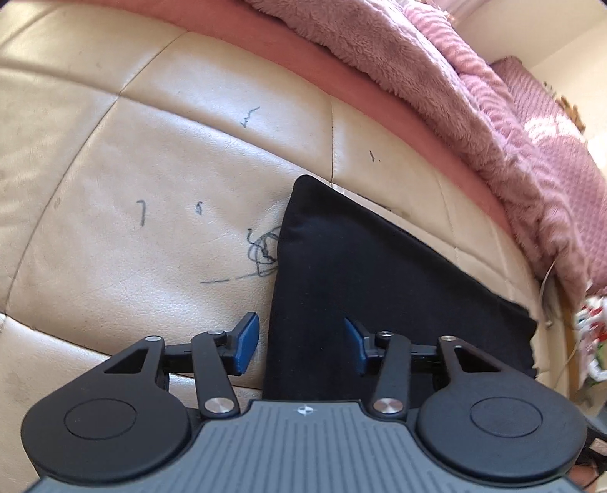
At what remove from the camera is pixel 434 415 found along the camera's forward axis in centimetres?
5.2

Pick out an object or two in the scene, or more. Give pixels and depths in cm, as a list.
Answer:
- cream leather cushion [150, 170]: 15.6 cm

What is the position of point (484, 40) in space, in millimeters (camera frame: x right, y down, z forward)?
(1412, -1642, 1459)

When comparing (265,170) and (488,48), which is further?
(488,48)

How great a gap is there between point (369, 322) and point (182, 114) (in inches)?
7.96

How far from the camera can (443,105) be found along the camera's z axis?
1.248ft

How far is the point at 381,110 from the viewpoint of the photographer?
360 mm

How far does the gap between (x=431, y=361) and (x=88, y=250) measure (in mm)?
166

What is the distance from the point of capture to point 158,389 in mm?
61

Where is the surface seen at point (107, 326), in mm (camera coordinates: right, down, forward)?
(-96, 38, 111)

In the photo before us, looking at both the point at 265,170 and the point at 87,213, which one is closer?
the point at 87,213

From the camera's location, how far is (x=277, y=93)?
257 mm

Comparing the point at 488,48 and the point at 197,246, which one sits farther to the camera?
the point at 488,48

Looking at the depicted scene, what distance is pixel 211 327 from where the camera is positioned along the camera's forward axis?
0.141 m

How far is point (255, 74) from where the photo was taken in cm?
25.3

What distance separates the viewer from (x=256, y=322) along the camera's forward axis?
132mm

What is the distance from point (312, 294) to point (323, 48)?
13.23 inches

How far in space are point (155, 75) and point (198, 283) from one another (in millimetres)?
182
